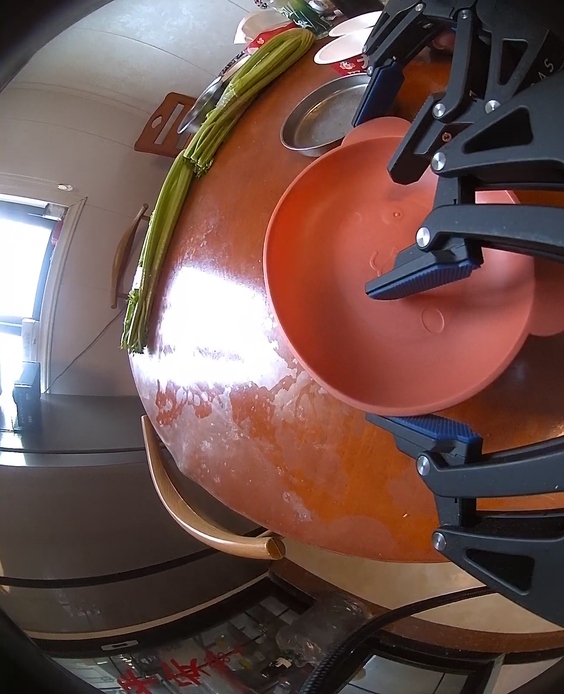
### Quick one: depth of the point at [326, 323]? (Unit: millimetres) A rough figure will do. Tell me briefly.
Looks like 140 millimeters.

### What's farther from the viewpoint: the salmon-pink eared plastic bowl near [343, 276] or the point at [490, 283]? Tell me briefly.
The salmon-pink eared plastic bowl near [343, 276] is further away.

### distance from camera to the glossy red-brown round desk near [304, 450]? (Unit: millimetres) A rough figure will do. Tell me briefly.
Looks like 192 millimeters.

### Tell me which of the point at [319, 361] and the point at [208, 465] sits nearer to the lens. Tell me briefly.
The closer one is the point at [319, 361].

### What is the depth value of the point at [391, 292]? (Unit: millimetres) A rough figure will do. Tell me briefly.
107 millimeters, roughly.

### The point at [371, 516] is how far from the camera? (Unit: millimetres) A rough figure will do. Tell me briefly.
Its depth is about 151 millimeters.

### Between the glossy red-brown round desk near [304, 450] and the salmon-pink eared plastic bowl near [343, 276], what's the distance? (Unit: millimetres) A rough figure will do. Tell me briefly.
Somewhere around 128 millimeters.

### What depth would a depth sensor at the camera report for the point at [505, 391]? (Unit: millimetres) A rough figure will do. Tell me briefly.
I'd estimate 113 millimeters.

